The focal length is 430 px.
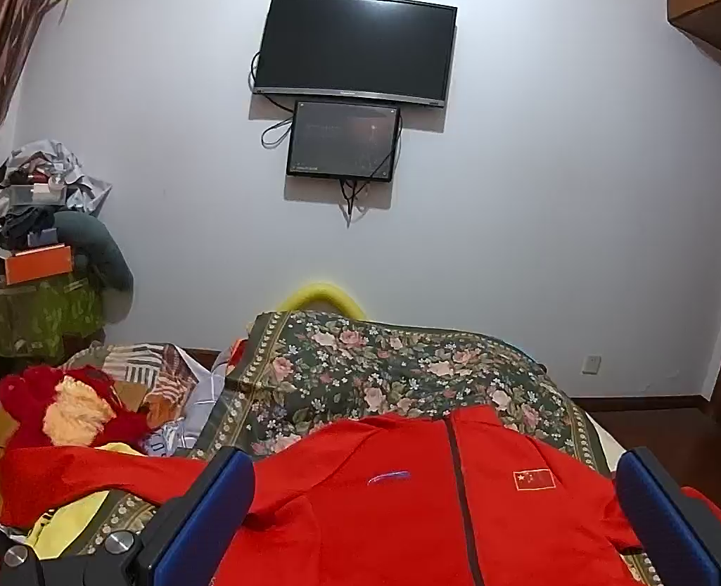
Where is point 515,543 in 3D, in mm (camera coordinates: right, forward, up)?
(173, 420, -294)

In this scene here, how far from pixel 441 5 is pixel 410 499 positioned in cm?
166.0

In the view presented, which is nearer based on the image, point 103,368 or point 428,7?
point 103,368

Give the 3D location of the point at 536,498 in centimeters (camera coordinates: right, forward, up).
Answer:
(23.0, 49.7, -27.7)

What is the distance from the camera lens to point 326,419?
30.59 inches

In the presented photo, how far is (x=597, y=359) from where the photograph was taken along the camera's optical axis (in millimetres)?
1815

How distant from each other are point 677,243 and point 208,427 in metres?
2.09

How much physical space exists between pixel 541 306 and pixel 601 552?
148.3 centimetres

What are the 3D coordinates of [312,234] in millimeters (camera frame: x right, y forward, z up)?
(-190, 1678, 228)

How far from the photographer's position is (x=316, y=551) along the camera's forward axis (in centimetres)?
43.4

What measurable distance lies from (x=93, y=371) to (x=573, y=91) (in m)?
1.89

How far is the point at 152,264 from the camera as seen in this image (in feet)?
5.57

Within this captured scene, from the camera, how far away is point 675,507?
0.217 feet

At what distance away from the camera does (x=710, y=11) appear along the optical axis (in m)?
1.11

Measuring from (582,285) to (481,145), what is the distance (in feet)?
2.50

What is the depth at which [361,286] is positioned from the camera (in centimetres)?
173.0

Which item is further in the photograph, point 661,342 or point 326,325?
point 661,342

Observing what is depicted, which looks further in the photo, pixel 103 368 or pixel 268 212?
pixel 268 212

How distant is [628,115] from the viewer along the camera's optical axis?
1.53m

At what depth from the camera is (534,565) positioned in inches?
14.89

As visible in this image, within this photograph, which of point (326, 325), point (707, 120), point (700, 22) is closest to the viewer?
point (326, 325)

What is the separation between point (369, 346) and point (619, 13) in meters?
1.87

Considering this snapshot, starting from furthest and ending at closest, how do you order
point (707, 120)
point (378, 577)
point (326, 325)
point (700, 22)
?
1. point (707, 120)
2. point (700, 22)
3. point (326, 325)
4. point (378, 577)
